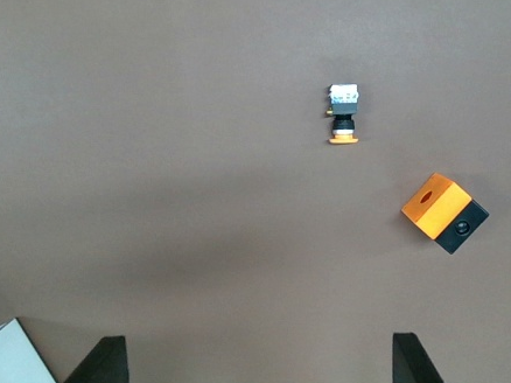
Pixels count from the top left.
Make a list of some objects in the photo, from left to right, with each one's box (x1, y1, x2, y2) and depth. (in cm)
small toy figure: [327, 84, 359, 145]; 58.6 cm
orange and black block: [401, 173, 489, 253]; 56.5 cm

